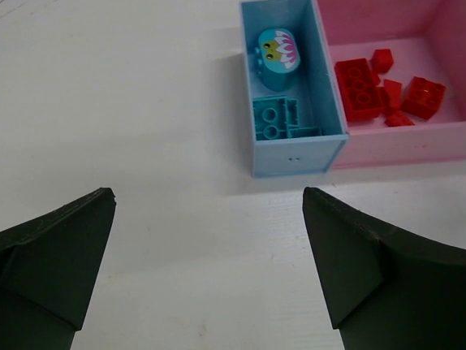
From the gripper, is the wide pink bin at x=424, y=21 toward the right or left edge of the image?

right

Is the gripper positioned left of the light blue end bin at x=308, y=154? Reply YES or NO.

YES.

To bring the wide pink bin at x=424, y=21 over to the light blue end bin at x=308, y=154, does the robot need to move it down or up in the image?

down

